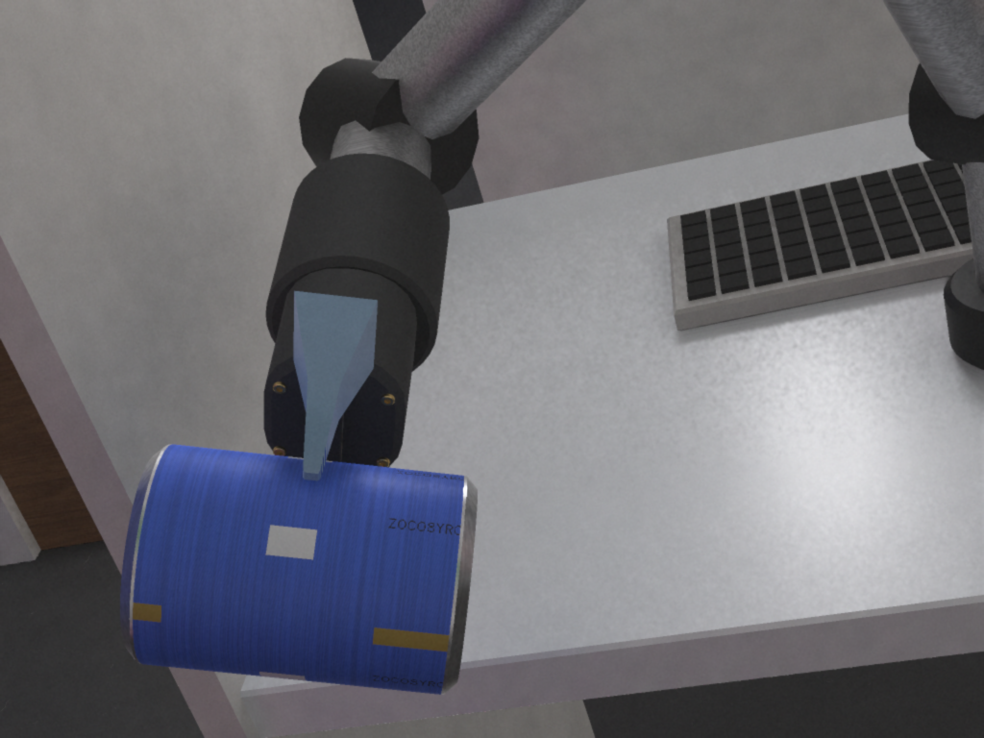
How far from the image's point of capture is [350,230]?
1.865 ft

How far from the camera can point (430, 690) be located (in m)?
0.472

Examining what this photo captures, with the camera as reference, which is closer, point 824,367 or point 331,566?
point 331,566

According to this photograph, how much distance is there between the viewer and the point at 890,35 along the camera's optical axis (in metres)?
1.257

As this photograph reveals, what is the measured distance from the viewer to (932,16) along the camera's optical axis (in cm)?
59.7

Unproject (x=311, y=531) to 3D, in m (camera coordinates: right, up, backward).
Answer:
(-0.057, -0.052, -0.454)

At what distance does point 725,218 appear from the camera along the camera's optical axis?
892 millimetres

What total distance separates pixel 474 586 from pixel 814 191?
37.0cm

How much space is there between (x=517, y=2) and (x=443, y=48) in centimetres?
4.3

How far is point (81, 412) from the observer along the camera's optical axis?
565 millimetres

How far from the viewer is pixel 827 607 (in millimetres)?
593

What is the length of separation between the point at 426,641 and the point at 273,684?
21.8 cm

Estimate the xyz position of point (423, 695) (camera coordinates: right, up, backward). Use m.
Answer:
(-0.031, -0.145, -0.637)

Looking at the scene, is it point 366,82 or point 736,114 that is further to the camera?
point 736,114

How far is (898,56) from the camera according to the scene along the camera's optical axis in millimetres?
1265

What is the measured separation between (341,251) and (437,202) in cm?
7.0

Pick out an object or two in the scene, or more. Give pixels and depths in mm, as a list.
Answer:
- can [299, 570]: 450 mm

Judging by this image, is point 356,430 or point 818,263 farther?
point 818,263
